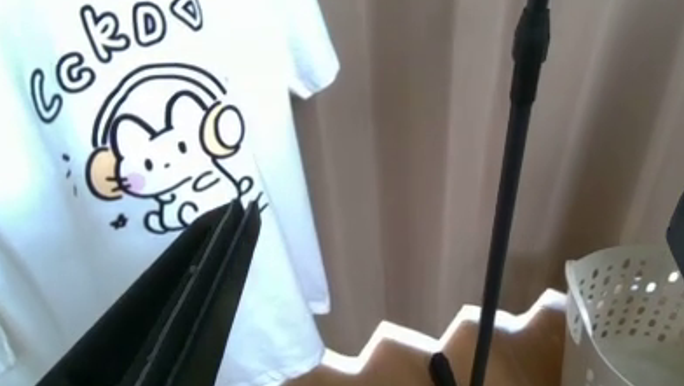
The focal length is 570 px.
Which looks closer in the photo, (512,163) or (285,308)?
(512,163)

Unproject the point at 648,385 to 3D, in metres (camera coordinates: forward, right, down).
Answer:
(1.092, 0.640, 0.401)

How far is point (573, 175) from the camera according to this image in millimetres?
1014

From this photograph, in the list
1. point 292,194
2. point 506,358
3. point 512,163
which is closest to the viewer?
point 512,163

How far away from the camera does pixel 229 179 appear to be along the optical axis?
624mm

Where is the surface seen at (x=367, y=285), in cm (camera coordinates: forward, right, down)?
(111.4, 5.1, 18.1)

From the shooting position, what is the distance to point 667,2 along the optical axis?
818 mm

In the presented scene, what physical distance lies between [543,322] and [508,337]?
0.100 m

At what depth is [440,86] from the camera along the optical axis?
836mm

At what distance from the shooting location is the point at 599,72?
34.61 inches

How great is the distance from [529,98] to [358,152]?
0.370m

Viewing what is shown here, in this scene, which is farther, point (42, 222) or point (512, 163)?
point (512, 163)

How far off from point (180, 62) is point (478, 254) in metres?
0.762

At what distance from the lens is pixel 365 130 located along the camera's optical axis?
2.891 ft

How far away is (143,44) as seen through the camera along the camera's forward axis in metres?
0.520

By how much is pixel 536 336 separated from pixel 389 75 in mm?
742

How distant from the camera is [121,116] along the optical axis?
534 millimetres

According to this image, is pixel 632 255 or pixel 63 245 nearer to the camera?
pixel 63 245

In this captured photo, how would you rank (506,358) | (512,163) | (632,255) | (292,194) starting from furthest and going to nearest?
(506,358) > (632,255) > (292,194) > (512,163)

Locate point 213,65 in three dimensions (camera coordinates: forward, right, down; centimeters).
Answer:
(56.5, -11.7, -11.8)

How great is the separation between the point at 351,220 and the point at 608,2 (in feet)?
1.709

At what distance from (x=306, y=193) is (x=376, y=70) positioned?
0.205 metres

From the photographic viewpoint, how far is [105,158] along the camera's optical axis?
0.545 metres
